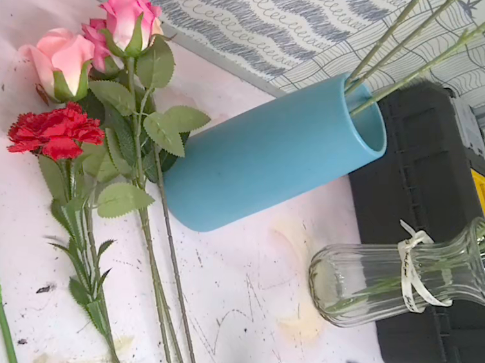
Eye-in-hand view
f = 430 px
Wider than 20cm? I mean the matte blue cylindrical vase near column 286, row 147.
no
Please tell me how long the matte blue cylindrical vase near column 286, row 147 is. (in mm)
about 218mm
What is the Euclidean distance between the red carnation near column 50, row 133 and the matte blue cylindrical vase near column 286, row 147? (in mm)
about 189mm
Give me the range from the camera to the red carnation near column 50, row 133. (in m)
about 0.33m
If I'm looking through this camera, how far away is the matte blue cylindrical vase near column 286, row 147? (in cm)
about 36cm
